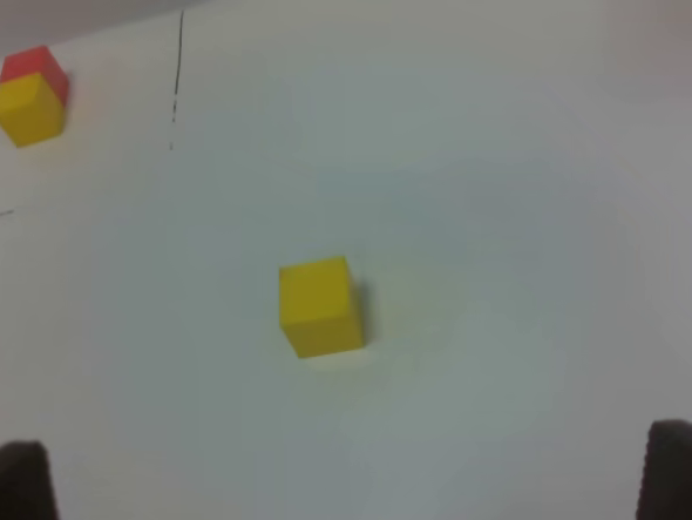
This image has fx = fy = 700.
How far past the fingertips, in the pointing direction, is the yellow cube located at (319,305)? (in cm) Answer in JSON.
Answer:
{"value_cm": 25}
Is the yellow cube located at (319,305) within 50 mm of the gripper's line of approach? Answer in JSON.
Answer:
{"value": false}
